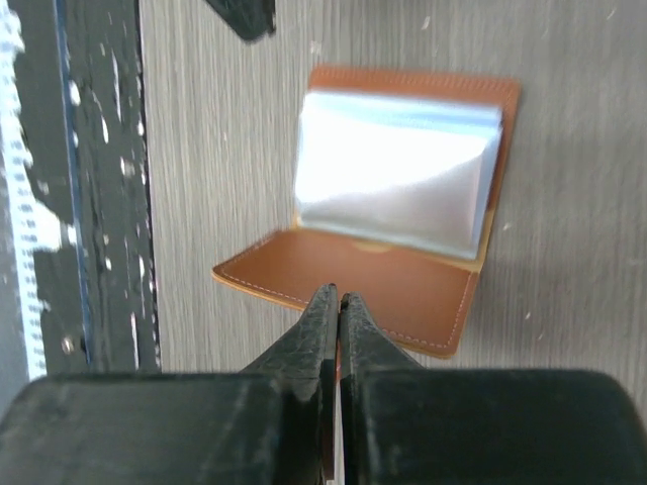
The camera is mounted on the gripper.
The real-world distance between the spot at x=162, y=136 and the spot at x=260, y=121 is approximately 69 millimeters.
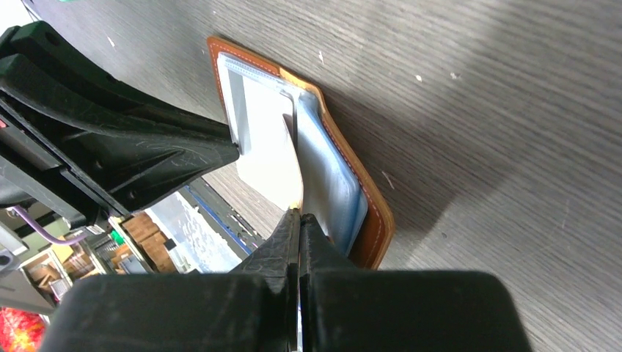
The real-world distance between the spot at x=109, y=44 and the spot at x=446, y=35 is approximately 369 millimeters.
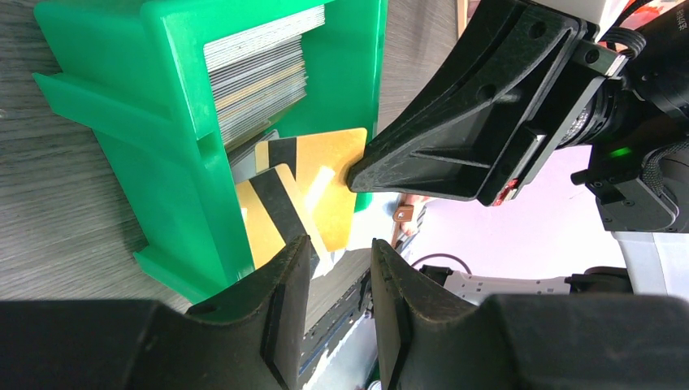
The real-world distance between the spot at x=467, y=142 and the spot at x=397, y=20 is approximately 246 millimeters.
